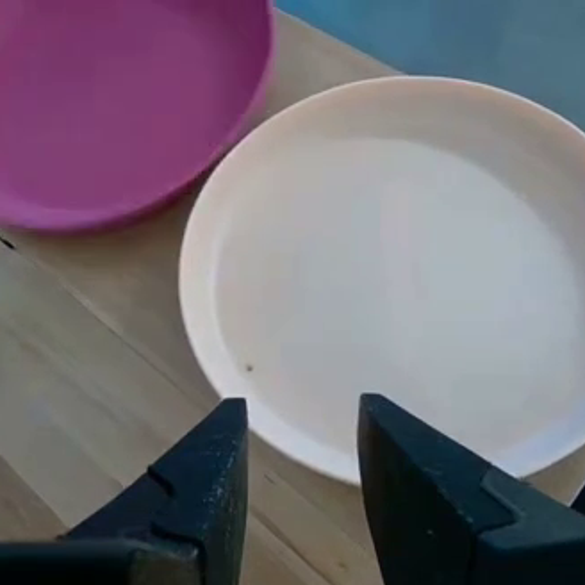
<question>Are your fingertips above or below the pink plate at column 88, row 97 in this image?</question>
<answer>Below</answer>
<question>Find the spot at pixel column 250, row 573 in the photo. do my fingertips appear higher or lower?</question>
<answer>Higher</answer>
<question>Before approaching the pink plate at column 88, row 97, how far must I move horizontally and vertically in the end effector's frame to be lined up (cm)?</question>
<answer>Left: 9.7 cm, up: 6.1 cm</answer>
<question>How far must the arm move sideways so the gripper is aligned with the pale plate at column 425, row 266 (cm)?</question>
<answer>Right: 7.0 cm</answer>
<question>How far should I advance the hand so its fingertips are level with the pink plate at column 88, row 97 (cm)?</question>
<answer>24.3 cm</answer>
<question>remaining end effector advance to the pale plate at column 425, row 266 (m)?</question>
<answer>0.157 m</answer>
